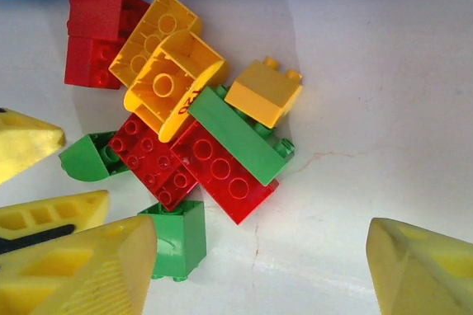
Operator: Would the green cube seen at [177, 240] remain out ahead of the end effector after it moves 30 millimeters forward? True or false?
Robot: true
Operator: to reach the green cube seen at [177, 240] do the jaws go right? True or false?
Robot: false
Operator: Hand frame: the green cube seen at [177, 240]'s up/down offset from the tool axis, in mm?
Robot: down 81 millimeters
